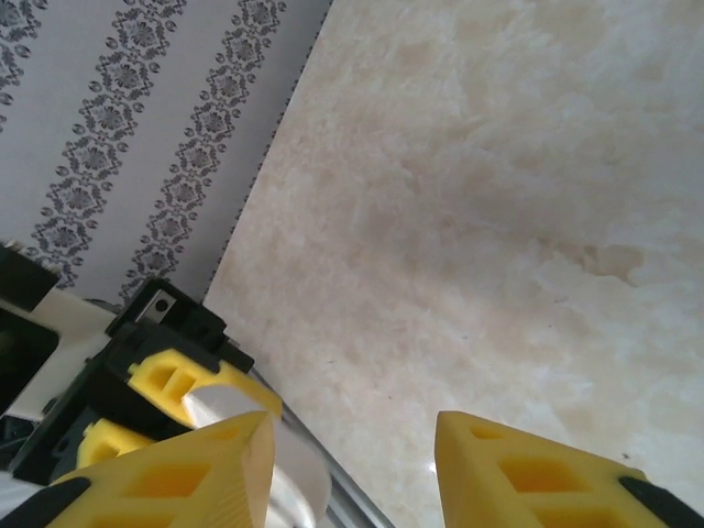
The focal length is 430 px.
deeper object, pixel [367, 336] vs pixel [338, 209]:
pixel [338, 209]
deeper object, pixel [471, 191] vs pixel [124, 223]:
pixel [124, 223]
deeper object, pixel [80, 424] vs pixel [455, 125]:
pixel [455, 125]
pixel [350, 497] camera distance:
416 millimetres
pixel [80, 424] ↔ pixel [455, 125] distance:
397 millimetres
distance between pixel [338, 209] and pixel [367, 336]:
165 millimetres
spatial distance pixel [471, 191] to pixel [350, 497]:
315 millimetres
